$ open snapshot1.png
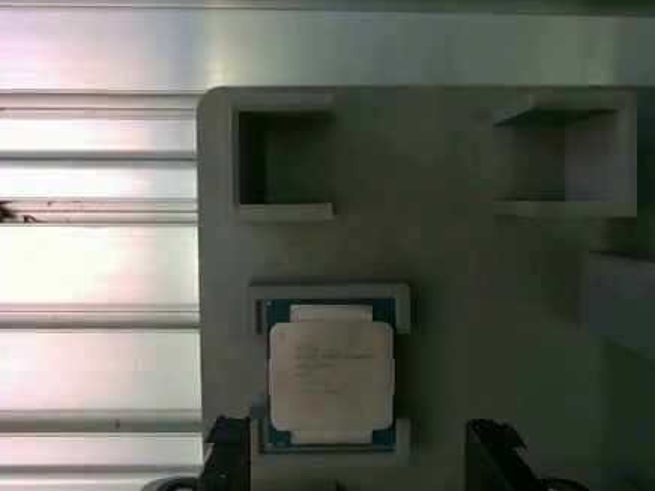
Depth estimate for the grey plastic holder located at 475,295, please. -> 22 centimetres or so.
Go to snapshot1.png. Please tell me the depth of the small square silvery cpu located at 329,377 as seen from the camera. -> It's about 21 centimetres away.
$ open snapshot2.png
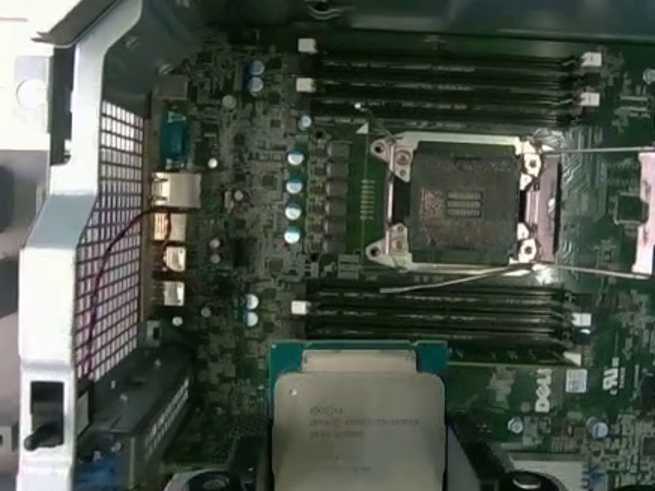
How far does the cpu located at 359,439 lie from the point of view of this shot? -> Estimated at 15 centimetres.
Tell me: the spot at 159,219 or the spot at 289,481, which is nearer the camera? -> Pretty sure it's the spot at 289,481.
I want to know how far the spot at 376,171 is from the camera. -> Looks like 32 centimetres.
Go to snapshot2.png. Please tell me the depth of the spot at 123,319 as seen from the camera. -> Somewhere near 27 centimetres.
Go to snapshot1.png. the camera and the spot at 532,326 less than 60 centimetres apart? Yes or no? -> Yes.
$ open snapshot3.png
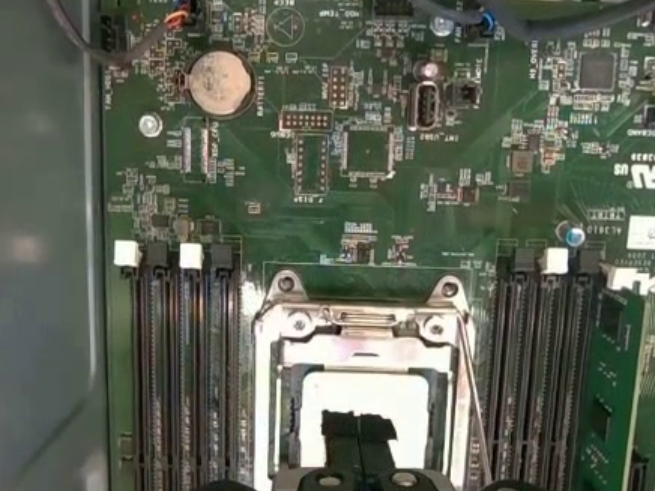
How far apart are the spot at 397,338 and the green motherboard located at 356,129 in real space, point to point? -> Around 7 centimetres.
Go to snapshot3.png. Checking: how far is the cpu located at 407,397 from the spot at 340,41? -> That's roughly 12 centimetres.
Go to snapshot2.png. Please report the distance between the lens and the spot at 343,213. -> Roughly 32 centimetres from the viewpoint.
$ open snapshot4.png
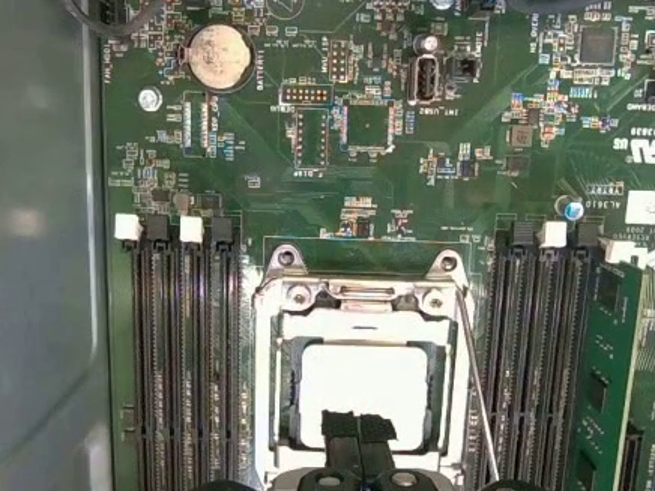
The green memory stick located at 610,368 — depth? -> That's 19 centimetres.
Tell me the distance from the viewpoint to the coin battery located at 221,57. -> 19 centimetres.
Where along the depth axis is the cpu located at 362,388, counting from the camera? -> 21 centimetres, roughly.
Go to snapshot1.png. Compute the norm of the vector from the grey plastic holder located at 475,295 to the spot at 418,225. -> My estimate is 3 centimetres.
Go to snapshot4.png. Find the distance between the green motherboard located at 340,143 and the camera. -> That's 20 centimetres.
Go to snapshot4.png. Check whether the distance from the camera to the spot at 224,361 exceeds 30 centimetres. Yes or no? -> No.
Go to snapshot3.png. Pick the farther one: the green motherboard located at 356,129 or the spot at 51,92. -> The green motherboard located at 356,129 is deeper.
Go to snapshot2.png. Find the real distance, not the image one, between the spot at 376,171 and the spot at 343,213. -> Approximately 3 centimetres.
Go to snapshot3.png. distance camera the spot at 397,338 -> That's 20 centimetres.
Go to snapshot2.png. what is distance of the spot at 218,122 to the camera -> The camera is 32 centimetres from the spot at 218,122.
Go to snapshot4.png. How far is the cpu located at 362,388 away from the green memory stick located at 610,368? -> It's about 8 centimetres.
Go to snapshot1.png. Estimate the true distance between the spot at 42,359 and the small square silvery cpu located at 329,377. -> Looks like 11 centimetres.
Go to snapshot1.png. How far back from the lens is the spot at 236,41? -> It's about 22 centimetres away.
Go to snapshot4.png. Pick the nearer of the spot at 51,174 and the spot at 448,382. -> That's the spot at 51,174.
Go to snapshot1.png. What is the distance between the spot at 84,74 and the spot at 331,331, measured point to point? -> I get 13 centimetres.
